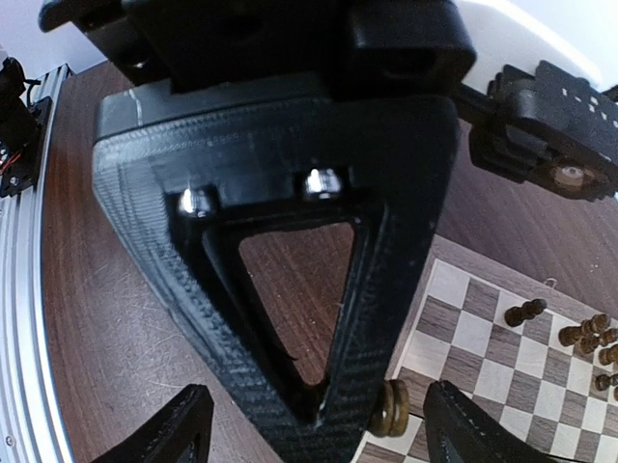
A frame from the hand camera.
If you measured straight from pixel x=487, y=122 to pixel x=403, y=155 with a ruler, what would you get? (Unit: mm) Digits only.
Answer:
46
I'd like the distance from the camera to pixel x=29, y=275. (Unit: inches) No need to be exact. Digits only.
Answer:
10
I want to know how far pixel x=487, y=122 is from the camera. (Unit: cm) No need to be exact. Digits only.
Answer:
8
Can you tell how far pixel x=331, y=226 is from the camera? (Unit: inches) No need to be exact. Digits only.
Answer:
12
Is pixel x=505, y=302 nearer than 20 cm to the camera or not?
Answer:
no
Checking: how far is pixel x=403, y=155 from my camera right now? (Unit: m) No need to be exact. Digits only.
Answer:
0.05
